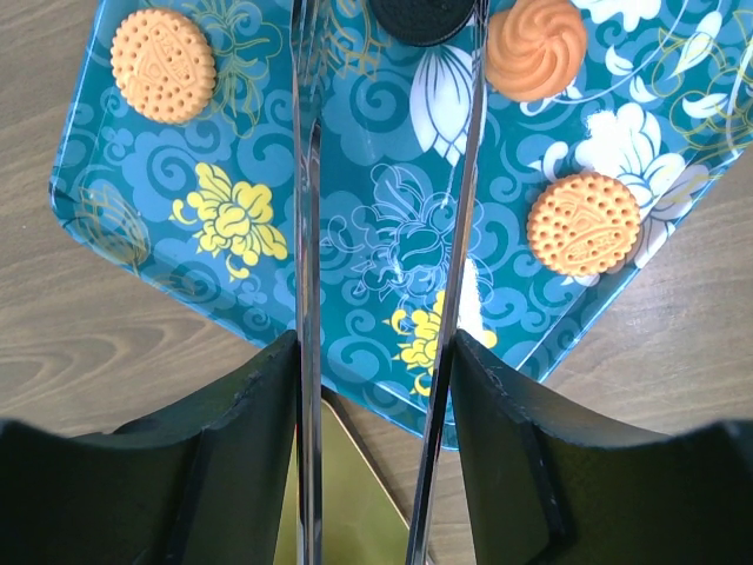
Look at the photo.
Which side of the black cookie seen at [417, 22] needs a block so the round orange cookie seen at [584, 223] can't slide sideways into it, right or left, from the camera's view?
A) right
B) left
A) right

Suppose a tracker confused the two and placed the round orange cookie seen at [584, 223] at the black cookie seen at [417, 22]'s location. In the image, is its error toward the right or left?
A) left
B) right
A) left

